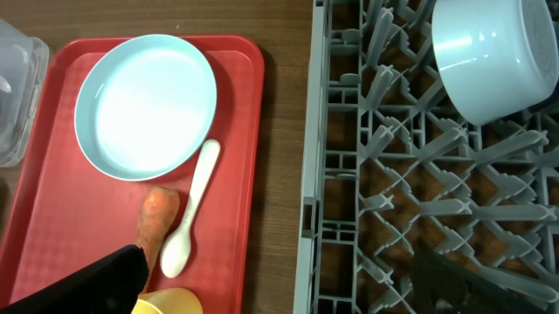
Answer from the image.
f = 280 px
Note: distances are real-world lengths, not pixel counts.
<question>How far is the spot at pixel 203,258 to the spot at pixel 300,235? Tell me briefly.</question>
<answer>Best guess: 154mm.</answer>
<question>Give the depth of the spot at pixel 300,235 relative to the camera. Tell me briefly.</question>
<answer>200mm.</answer>
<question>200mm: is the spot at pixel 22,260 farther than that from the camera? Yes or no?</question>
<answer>Yes.</answer>
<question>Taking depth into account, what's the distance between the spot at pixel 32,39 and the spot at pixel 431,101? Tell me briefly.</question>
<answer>About 518mm apart.</answer>
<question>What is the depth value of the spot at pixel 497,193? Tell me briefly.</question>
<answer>273mm or so.</answer>
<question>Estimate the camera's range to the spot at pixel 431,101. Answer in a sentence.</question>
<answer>The camera is 268mm from the spot at pixel 431,101.</answer>
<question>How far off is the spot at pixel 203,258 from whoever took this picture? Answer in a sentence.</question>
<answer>The camera is 306mm from the spot at pixel 203,258.</answer>
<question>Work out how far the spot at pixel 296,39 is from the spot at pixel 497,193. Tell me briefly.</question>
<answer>Roughly 272mm.</answer>
